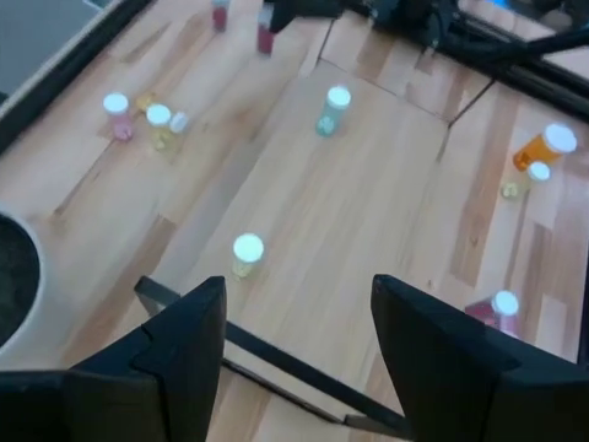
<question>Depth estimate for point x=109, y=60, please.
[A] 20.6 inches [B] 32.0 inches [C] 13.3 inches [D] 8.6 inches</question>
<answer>[A]</answer>
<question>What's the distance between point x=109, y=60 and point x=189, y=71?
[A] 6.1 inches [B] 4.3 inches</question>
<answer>[B]</answer>
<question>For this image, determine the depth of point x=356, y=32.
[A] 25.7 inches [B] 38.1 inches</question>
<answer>[A]</answer>
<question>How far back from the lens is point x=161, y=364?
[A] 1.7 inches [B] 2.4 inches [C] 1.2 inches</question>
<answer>[B]</answer>
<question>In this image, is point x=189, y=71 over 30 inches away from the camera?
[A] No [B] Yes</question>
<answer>[A]</answer>
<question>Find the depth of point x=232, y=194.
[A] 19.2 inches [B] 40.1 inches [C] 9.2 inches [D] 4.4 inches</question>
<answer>[A]</answer>
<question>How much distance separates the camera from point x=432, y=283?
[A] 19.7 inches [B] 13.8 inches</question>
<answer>[A]</answer>
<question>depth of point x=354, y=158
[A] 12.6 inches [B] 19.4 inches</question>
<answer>[B]</answer>
